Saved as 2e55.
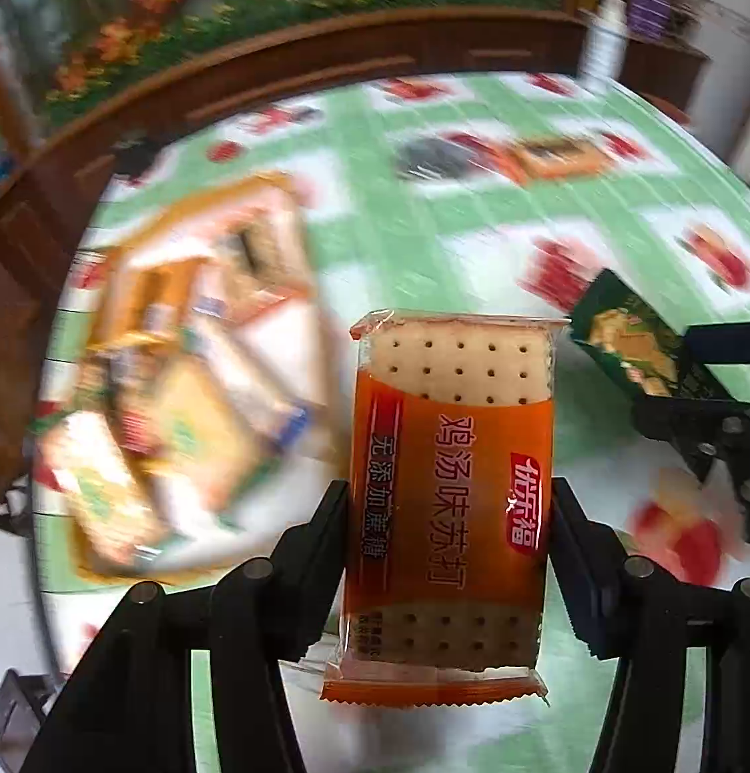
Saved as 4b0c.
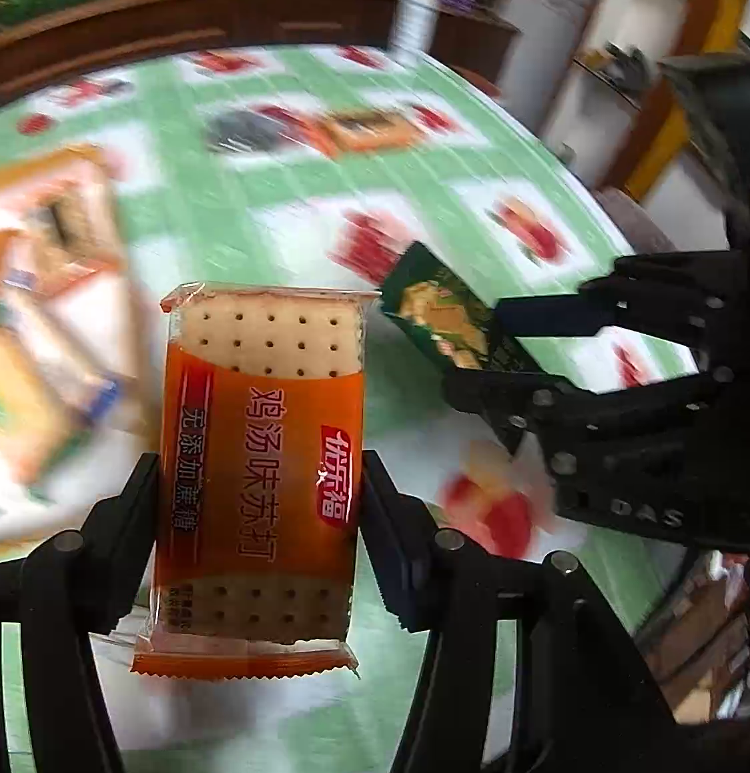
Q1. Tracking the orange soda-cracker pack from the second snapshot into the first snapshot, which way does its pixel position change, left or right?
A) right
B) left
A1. A

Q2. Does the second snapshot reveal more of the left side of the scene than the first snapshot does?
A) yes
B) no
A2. B

